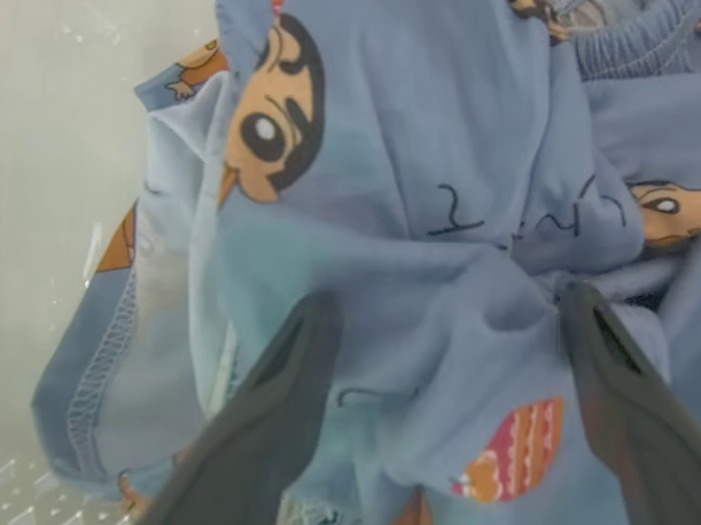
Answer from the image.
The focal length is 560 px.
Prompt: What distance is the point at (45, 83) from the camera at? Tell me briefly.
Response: Looks like 17.6 cm.

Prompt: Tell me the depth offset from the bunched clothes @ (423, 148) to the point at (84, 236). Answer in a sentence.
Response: I'd say 8.8 cm.

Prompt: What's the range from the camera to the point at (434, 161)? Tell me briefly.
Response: Around 9.7 cm.

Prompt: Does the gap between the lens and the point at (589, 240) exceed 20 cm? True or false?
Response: false

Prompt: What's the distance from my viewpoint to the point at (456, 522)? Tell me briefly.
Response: Estimated at 10.5 cm.

